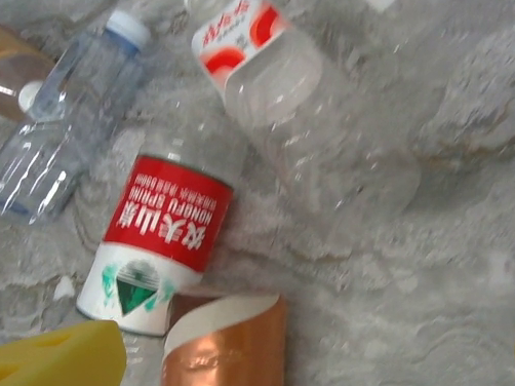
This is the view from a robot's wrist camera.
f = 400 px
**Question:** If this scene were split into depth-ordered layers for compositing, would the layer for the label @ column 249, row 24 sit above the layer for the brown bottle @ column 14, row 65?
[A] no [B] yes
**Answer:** [B] yes

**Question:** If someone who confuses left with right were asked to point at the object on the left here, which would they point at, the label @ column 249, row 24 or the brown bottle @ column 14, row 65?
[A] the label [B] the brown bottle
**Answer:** [A] the label

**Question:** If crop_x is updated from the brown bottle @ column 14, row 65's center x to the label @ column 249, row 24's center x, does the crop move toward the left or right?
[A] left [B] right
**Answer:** [B] right

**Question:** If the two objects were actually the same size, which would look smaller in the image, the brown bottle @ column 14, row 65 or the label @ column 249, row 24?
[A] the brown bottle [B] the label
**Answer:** [A] the brown bottle

